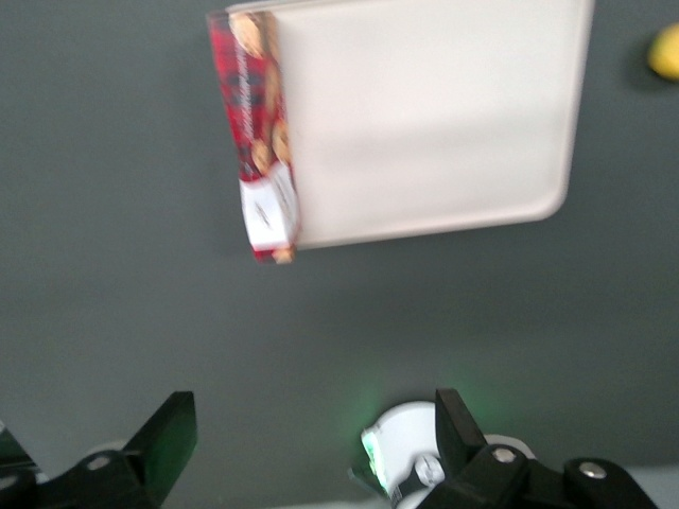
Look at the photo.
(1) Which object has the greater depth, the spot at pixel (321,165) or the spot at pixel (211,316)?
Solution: spot at pixel (211,316)
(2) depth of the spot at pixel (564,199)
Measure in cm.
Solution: 52.9
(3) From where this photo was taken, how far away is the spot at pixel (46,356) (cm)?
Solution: 61.9
